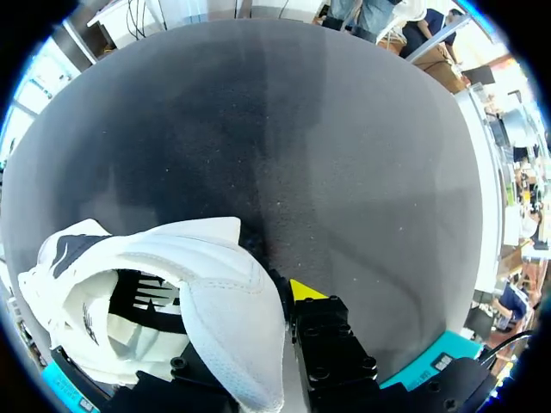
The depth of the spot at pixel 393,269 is 17.4 cm.
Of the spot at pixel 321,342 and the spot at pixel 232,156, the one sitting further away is the spot at pixel 232,156.
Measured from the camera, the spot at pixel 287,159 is 15.4 cm away.
